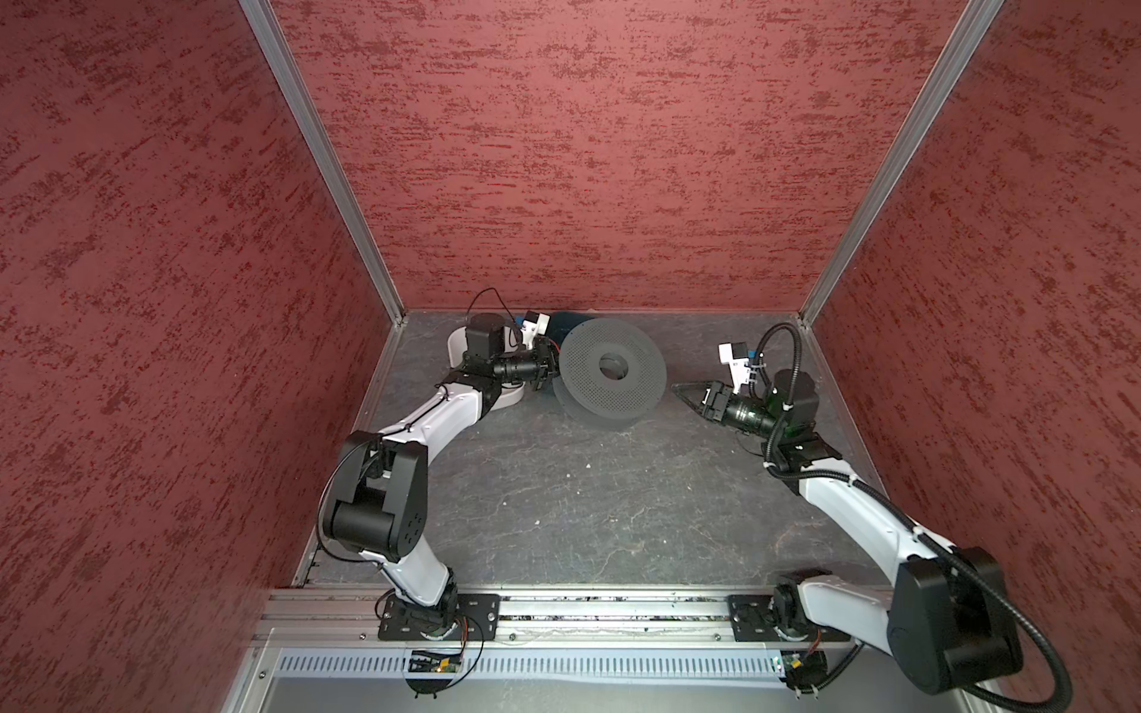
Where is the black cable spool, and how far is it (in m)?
(610, 379), 0.744 m
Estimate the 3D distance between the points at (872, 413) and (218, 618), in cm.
131.8
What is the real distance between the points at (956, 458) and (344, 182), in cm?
135.1
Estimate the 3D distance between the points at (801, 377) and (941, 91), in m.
0.637
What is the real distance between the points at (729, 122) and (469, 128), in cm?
52.0
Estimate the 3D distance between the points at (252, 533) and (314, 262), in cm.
52.5
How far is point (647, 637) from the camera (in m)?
0.746
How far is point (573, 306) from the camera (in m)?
1.270
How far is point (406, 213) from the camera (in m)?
1.030
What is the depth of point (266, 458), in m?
0.767
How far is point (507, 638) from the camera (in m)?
0.743
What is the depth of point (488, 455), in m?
0.963
